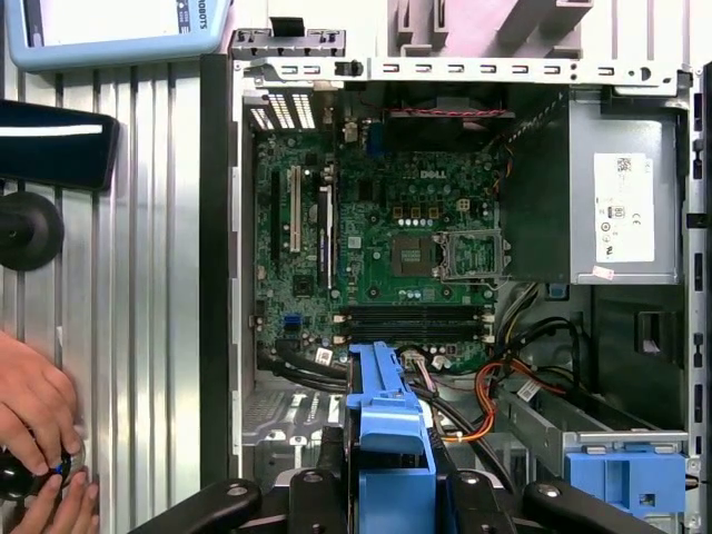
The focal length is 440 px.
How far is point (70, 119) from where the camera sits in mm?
450

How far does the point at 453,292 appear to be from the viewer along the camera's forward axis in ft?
1.476

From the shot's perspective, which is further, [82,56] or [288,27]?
[82,56]

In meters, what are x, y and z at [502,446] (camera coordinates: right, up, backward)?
(0.135, -0.161, -0.404)

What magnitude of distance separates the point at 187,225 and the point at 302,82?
0.219 m

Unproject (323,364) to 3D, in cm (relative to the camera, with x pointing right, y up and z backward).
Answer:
(-2.8, -7.9, -37.9)

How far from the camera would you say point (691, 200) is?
303mm

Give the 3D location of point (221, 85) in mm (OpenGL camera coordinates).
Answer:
(-90, 126, -294)

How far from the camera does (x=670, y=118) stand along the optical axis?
313 millimetres

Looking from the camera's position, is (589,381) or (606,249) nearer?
(606,249)

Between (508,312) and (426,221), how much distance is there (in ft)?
0.407

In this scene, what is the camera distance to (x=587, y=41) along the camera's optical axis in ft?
1.544

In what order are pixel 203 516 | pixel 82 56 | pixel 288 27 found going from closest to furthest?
1. pixel 203 516
2. pixel 288 27
3. pixel 82 56

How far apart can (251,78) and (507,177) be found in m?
0.256

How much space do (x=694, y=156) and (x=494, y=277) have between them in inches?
7.53

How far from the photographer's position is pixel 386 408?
127mm

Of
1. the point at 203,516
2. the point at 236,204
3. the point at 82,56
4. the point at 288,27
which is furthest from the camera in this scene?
the point at 82,56

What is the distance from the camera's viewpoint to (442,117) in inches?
12.17

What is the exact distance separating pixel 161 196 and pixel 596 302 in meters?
0.466

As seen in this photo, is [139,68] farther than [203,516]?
Yes

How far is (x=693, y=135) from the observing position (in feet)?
0.995

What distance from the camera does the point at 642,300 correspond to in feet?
1.235

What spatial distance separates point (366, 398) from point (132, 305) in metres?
0.406
